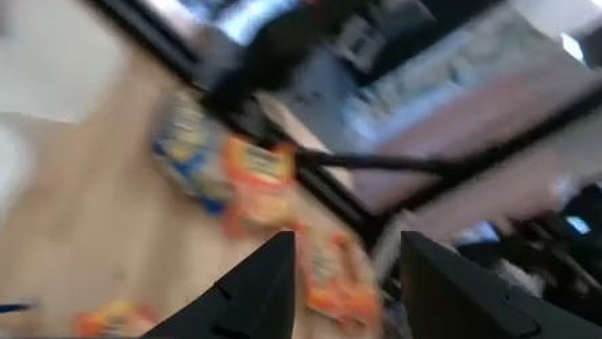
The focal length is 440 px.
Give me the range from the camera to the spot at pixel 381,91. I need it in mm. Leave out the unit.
3594
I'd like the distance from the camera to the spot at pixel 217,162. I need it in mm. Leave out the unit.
516
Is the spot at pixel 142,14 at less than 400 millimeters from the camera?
No
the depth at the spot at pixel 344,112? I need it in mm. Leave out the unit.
3674
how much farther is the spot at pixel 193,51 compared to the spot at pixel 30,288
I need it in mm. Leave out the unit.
349
